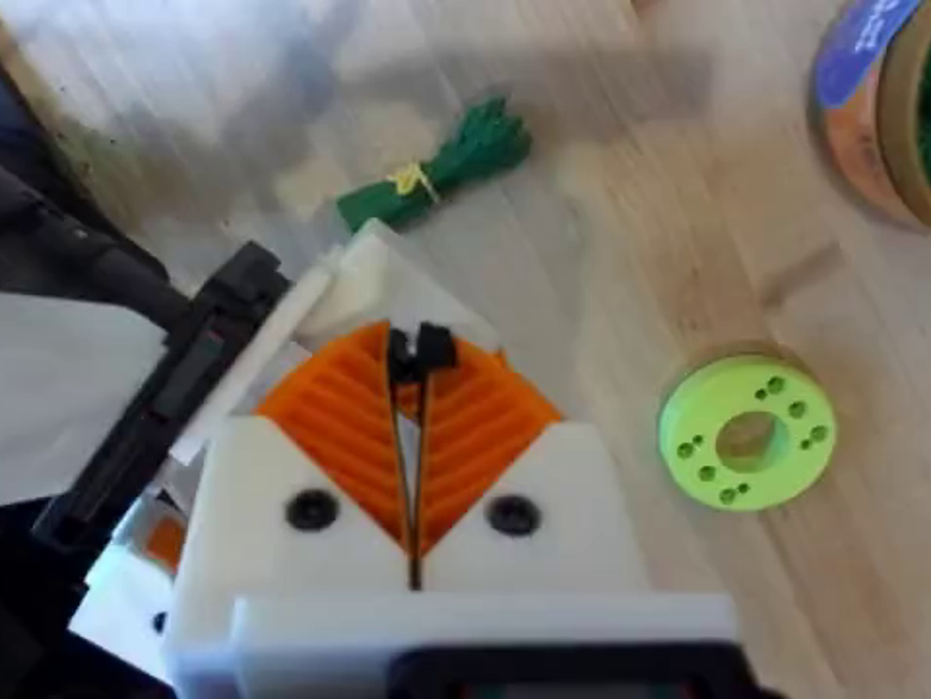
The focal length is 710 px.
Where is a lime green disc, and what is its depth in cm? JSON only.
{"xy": [749, 426], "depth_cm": 39.7}
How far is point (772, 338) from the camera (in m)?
0.38
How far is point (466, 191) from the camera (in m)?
0.37
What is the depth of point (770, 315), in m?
0.38
